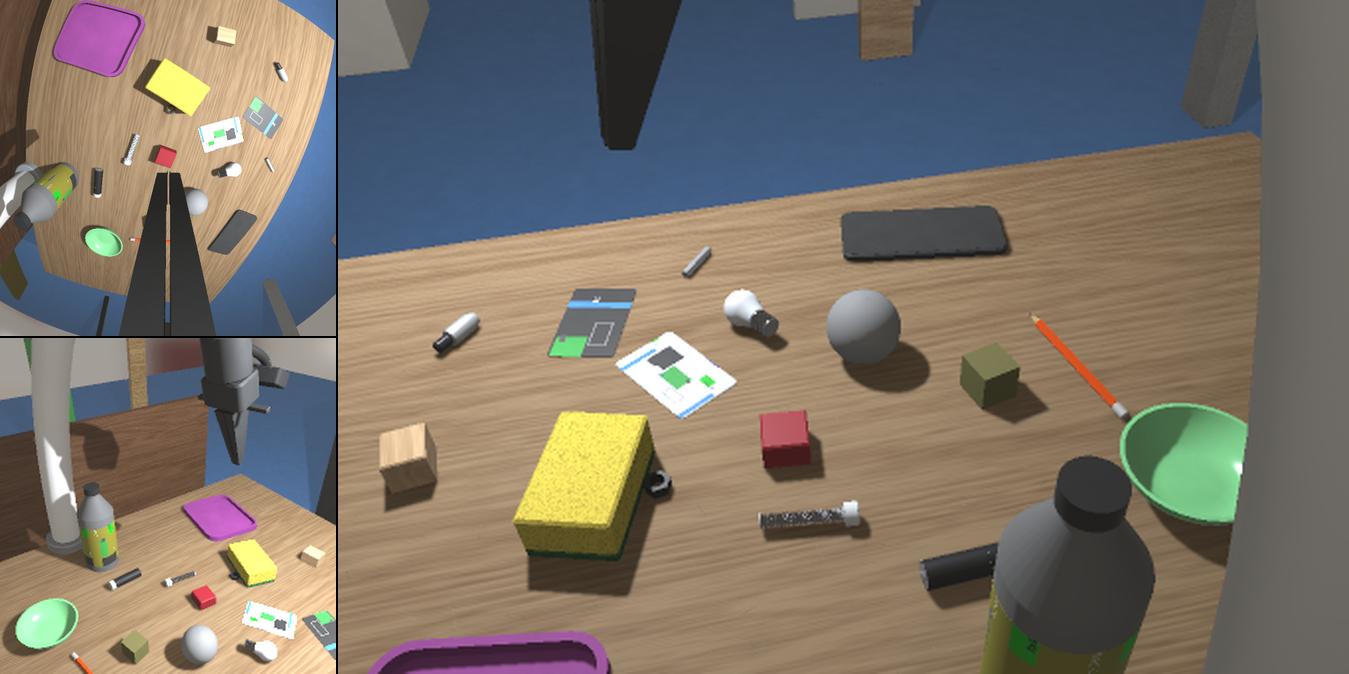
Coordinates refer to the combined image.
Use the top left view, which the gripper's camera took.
<question>Kindly provide the distance between the nut at (173, 111) and the card at (220, 135). (in m) Reply in plain English.</question>
<answer>Straight line: 0.105 meters.</answer>
<question>Kindly provide the distance between the block at (165, 156) and the sponge at (177, 87). (in m) Reply in plain English.</question>
<answer>Straight line: 0.130 meters.</answer>
<question>Kindly provide the distance between the bulb at (230, 171) and the ball at (196, 202). (in m) Reply in plain English.</question>
<answer>Straight line: 0.093 meters.</answer>
<question>Kindly provide the distance between the bolt at (132, 150) and the bottle at (46, 195). (in m) Reply in plain English.</question>
<answer>Straight line: 0.181 meters.</answer>
